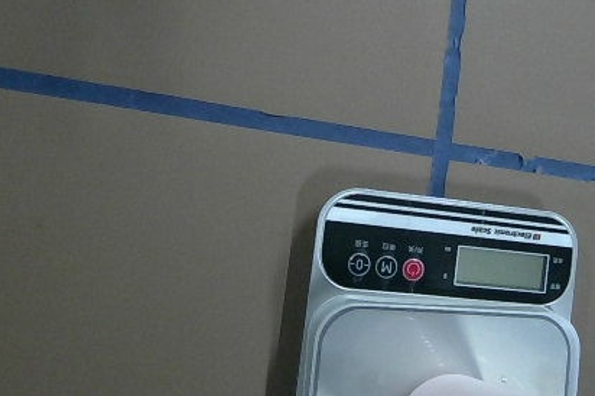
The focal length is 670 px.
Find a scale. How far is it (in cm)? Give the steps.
Location: (431, 286)
Edge pixels: (304, 343), (576, 377)
Span in the image = sqrt((576 - 304)**2 + (377 - 343)**2) = 274 px
Physical span ~ 14.8 cm
Distance from the camera = focal length * physical span / span in the image = 670 * 14.8 / 274 = 36.2 cm
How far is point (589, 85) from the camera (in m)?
0.406
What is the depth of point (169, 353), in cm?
34.1
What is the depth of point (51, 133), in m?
0.329
